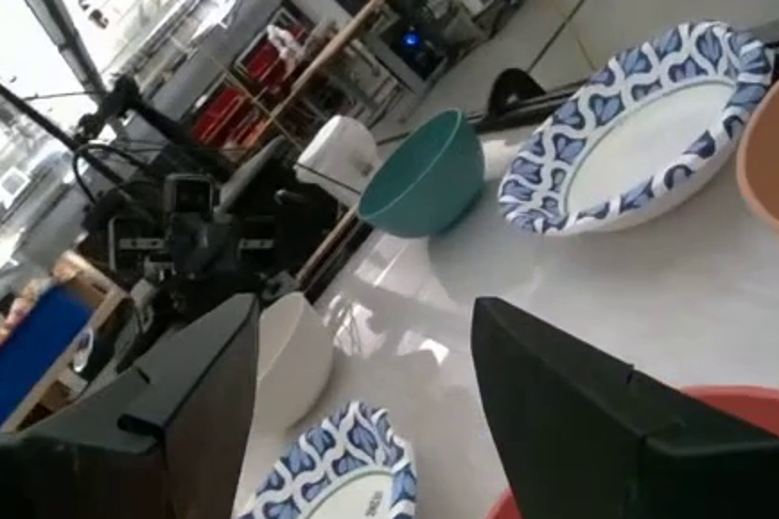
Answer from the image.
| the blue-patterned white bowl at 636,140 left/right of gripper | Right. |
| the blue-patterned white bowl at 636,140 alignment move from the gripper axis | Right by 8.4 in, then down by 1.2 in. |
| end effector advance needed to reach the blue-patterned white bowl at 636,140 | 11.8 in. |
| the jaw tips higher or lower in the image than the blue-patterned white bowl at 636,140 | Lower. |
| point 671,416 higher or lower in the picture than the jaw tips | Lower. |
